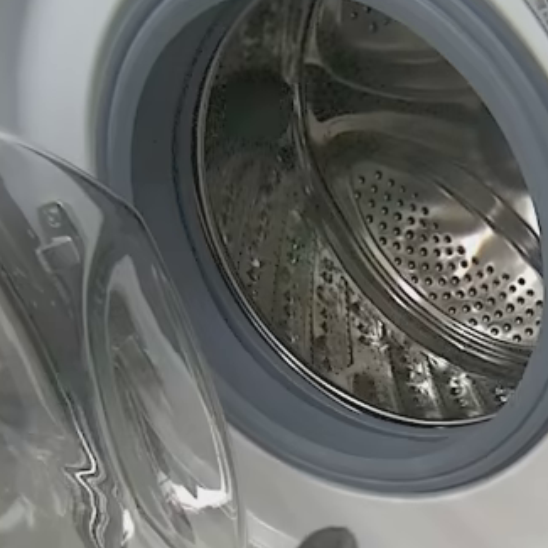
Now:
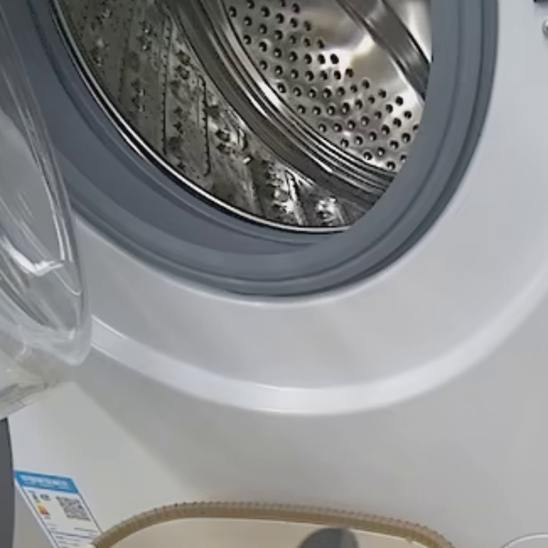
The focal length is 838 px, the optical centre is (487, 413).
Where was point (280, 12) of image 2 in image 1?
[411, 215]
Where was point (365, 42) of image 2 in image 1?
[487, 232]
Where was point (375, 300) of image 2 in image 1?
[507, 492]
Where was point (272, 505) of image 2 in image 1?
out of view
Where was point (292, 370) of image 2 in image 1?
out of view
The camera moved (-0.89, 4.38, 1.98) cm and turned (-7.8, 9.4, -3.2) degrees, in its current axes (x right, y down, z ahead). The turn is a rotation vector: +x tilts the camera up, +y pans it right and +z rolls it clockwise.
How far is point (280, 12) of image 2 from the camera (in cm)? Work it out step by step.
Match in image 1: (411, 215)
Lens distortion: small
With the camera's turn undone = (411, 215) rotated by (7.8, -9.4, 3.2) degrees = (278, 74)
Shift in y = 74 - 12 = 62 px
Pixels from centre = 74 - 413 = -339 px
Depth = (focal length * move down - pixels from centre * move ahead) / shift = (838 * 4.38 - (-339) * 1.98) / 62 = (3670.44 - (-671.22)) / 62 = 4341.66 / 62 = 70.0 cm
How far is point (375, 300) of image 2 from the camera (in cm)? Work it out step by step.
Match in image 1: (507, 492)
Lens distortion: small
With the camera's turn undone = (507, 492) rotated by (7.8, -9.4, 3.2) degrees = (367, 375)
Shift in y = 375 - 300 = 75 px
Pixels from centre = 375 - 413 = -38 px
Depth = (focal length * move down - pixels from centre * move ahead) / shift = (838 * 4.38 - (-38) * 1.98) / 75 = (3670.44 - (-75.24)) / 75 = 3745.68 / 75 = 49.9 cm
